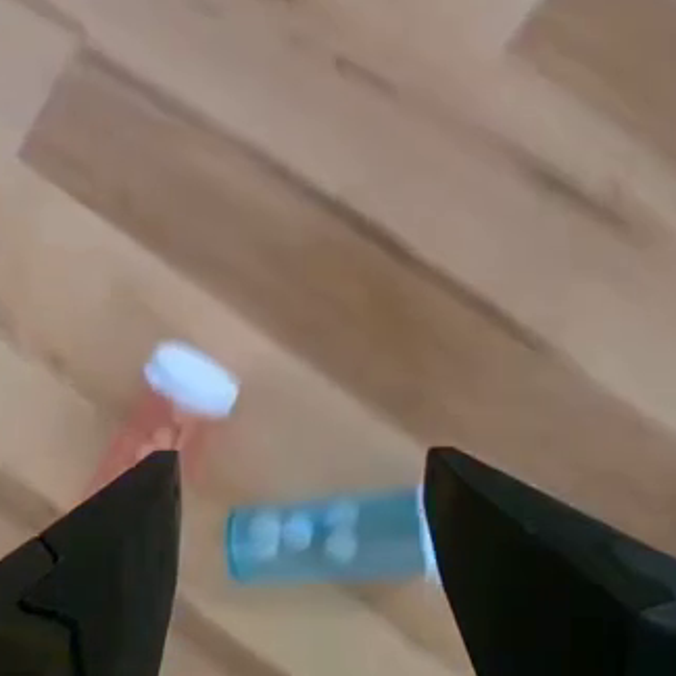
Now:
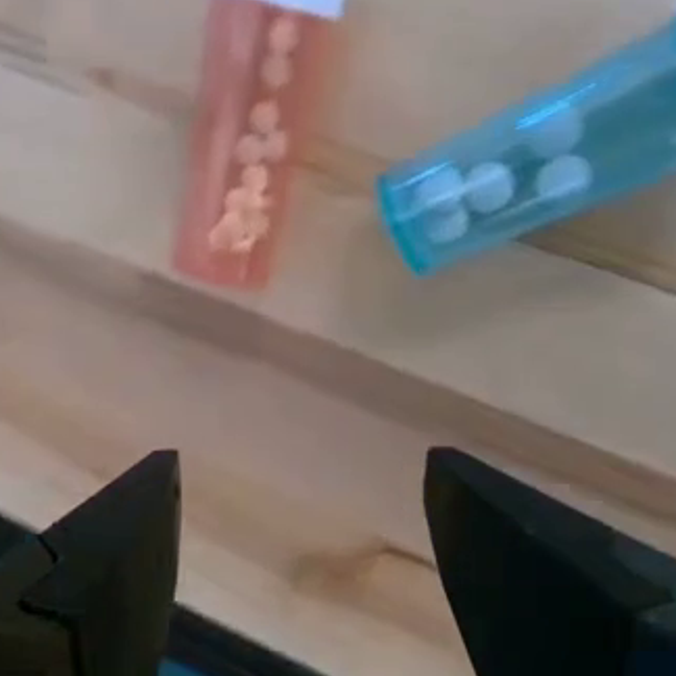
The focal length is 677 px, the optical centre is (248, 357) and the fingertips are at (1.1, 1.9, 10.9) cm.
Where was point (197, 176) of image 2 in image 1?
[108, 456]
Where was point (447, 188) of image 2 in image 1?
[272, 527]
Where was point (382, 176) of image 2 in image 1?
[234, 507]
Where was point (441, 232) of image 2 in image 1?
[262, 555]
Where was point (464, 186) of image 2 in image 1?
[282, 529]
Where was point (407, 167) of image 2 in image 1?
[251, 510]
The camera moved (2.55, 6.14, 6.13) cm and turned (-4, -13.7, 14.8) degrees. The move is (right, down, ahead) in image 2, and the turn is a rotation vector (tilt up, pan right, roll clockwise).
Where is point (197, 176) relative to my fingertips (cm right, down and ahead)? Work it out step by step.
Match in image 1: (108, 456)
Lens distortion: small
Corrected for the turn = (108, 456) rotated by (4, 13.7, -14.8) degrees = (294, 418)
Disparity in y = 418 - 176 = 242 px
Pixels from centre = 418 - 357 = 61 px
Depth = (focal length × move down - pixels from centre × move ahead) / disparity = (677 × 6.14 - 61 × 6.13) / 242 = (4156.78 - 373.93) / 242 = 3782.85 / 242 = 15.6 cm
Right of the camera = (x - centre x) × depth / focal length = (197 - 248) × 15.6 / 677 = -1.2 cm
Down from the camera = (y - centre y) × depth / focal length = (176 - 357) × 15.6 / 677 = -4.2 cm
Offset = (right, down, depth) - fingertips = (-1.2, -4.2, 15.6) - (1.1, 1.9, 10.9) = (-2.3, -6.1, 4.7) cm
Between the fingers? no
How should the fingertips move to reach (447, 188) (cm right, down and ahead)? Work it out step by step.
Match in image 1: (272, 527)
Lens distortion: small
Corrected for the turn = (272, 527) rotated by (4, 13.7, -14.8) degrees = (474, 451)
Disparity in y = 451 - 188 = 263 px
Pixels from centre = 451 - 357 = 94 px
Depth = (focal length × move down - pixels from centre × move ahead) / disparity = (677 × 6.14 - 94 × 6.13) / 263 = (4156.78 - 576.22) / 263 = 3580.56 / 263 = 13.6 cm
Right of the camera = (x - centre x) × depth / focal length = (447 - 248) × 13.6 / 677 = 4.0 cm
Down from the camera = (y - centre y) × depth / focal length = (188 - 357) × 13.6 / 677 = -3.4 cm
Offset = (right, down, depth) - fingertips = (4.0, -3.4, 13.6) - (1.1, 1.9, 10.9) = (2.9, -5.3, 2.7) cm
Between the fingers? no
